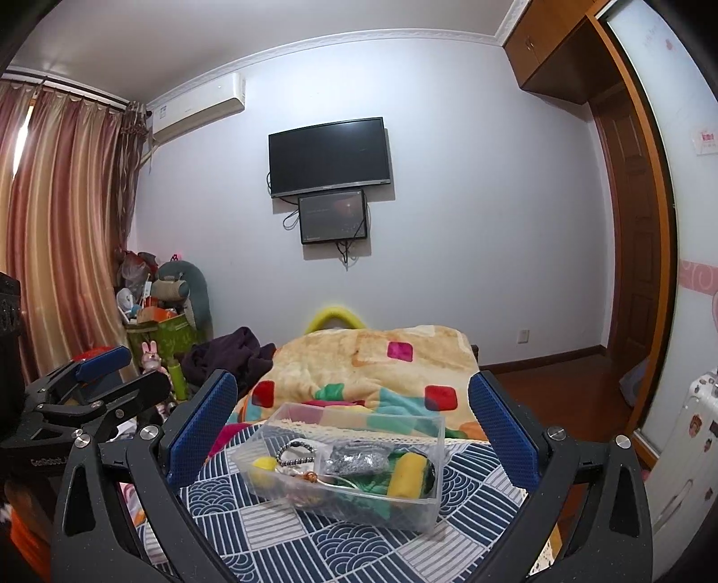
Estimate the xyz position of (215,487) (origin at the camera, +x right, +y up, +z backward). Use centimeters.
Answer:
(-19.5, -27.4, -29.5)

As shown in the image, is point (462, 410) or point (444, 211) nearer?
point (462, 410)

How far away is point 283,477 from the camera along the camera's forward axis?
256mm

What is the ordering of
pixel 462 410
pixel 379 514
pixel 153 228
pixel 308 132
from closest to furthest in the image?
pixel 379 514 → pixel 462 410 → pixel 308 132 → pixel 153 228

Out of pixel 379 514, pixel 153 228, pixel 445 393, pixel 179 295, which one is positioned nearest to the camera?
pixel 379 514

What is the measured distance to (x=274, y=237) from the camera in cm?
166.4

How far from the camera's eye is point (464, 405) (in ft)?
1.948

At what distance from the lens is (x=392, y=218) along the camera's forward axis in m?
1.569

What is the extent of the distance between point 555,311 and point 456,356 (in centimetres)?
130.7

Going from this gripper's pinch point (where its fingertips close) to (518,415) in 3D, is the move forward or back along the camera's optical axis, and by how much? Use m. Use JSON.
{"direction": "back", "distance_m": 0.047}

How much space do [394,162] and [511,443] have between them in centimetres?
167.7

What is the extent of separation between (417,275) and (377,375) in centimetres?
98.7

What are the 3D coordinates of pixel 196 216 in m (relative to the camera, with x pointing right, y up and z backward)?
(-1.087, 0.573, -1.688)

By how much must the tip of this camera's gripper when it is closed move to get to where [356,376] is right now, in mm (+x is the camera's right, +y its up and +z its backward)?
(14, -190, -655)

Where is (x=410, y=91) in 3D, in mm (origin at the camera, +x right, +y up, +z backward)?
(386, 1324, -1391)

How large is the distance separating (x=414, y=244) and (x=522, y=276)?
75.1 cm

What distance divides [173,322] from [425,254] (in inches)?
63.29

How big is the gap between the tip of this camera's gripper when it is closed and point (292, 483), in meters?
0.219

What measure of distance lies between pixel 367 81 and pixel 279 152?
2.493 ft

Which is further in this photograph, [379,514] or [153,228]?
[153,228]

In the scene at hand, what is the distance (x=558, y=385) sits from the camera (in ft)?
4.479

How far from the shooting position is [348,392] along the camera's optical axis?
0.706m

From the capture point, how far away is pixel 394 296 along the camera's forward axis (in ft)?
5.436

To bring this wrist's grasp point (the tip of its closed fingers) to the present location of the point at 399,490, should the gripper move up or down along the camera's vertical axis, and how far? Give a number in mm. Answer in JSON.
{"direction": "down", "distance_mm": 162}

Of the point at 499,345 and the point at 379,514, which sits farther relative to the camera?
the point at 499,345

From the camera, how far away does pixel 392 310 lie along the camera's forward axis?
5.493ft

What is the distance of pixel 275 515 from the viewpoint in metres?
0.259
